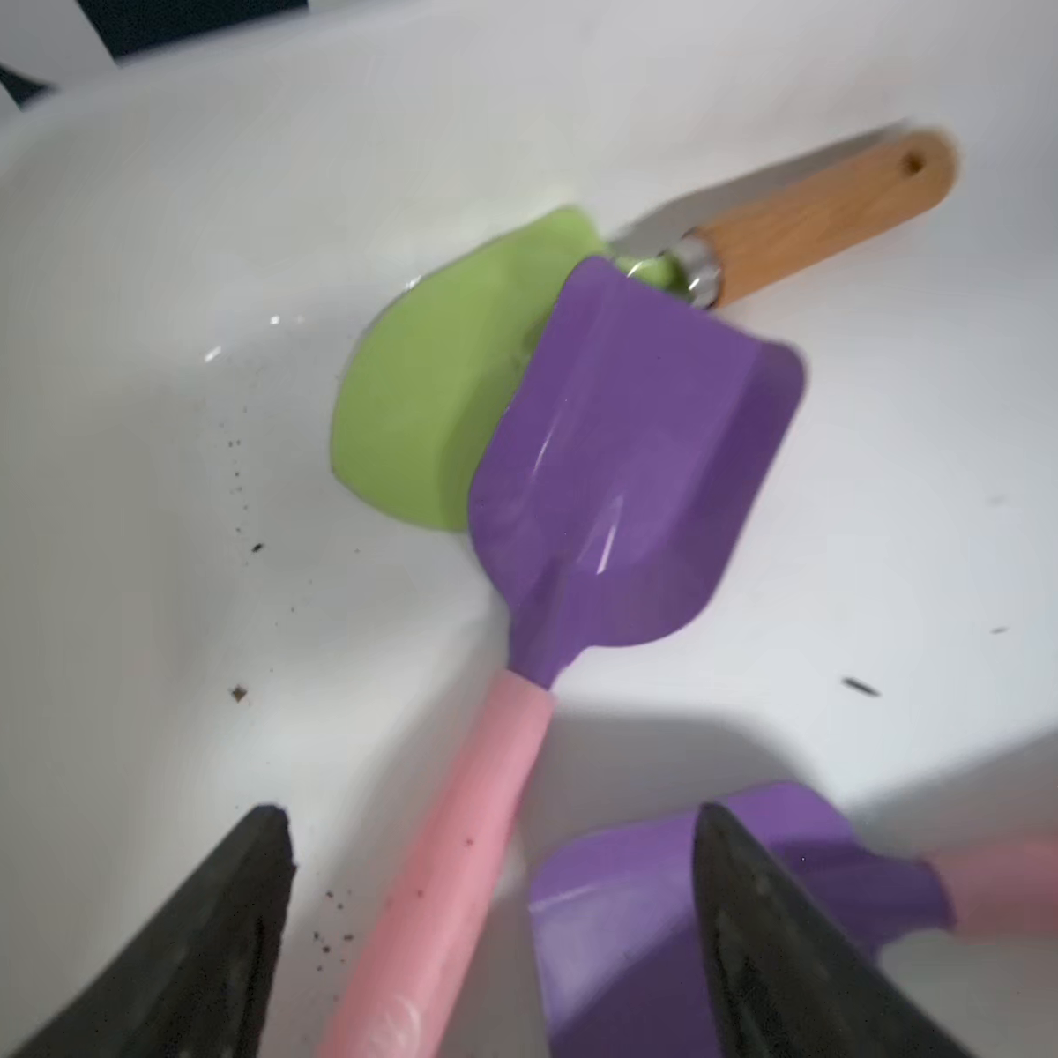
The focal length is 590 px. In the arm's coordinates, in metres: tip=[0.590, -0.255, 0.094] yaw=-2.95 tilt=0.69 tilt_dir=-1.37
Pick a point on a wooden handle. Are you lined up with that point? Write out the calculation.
Wooden handle: pixel (792, 229)
Where the gripper would land if lowered vertically: (479, 788)
Error right in the picture ~ 0.085 m
Error up in the picture ~ 0.131 m
Picture right, in the arm's axes = (cos(yaw), sin(yaw)) = (cos(-2.95), sin(-2.95)) = (-0.982, -0.190)
Picture up, in the arm's axes = (-sin(yaw), cos(yaw)) = (0.190, -0.982)
Move = error right * picture right + error up * picture up = 0.085 * (-0.982, -0.190) + 0.131 * (0.190, -0.982) = (-0.059, -0.145) m
Target = tip + move = (0.590, -0.255) + (-0.059, -0.145) = (0.531, -0.400) m
Length of the move = sqrt((-0.059)**2 + (-0.145)**2) = 0.157 m
Lined up (within 0.02 m)? 0.157 >= 0.02, so no
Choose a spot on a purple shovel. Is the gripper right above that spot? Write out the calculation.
Purple shovel: pixel (645, 420)
Where the gripper would land if lowered vertically: (479, 788)
Error right in the picture ~ 0.040 m
Error up in the picture ~ 0.078 m
Picture right, in the arm's axes = (cos(yaw), sin(yaw)) = (cos(-2.95), sin(-2.95)) = (-0.982, -0.190)
Picture up, in the arm's axes = (-sin(yaw), cos(yaw)) = (0.190, -0.982)
Move = error right * picture right + error up * picture up = 0.040 * (-0.982, -0.190) + 0.078 * (0.190, -0.982) = (-0.024, -0.084) m
Target = tip + move = (0.590, -0.255) + (-0.024, -0.084) = (0.566, -0.339) m
Length of the move = sqrt((-0.024)**2 + (-0.084)**2) = 0.087 m
Lined up (within 0.02 m)? 0.087 >= 0.02, so no
